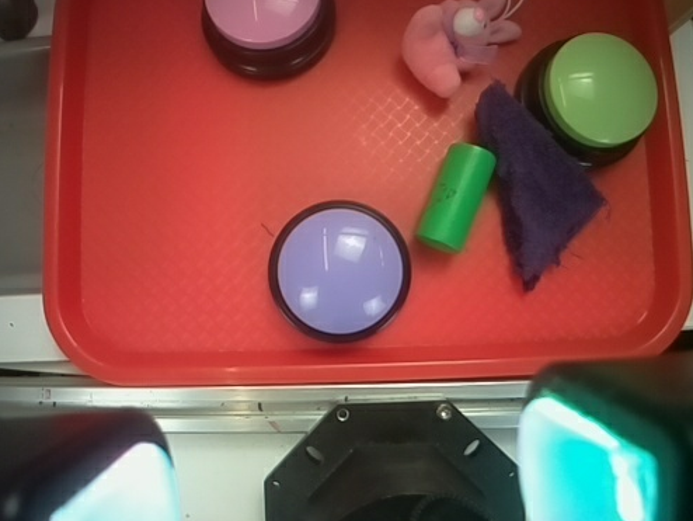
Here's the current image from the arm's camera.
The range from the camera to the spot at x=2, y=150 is 0.322 metres.
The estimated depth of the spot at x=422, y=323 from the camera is 0.290 metres.
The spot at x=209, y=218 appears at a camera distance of 0.300 metres.
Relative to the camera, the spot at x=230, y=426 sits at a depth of 0.287 metres.
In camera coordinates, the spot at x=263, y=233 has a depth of 0.298 metres.
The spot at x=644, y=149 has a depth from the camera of 0.300 metres.
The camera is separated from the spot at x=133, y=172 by 0.303 metres.
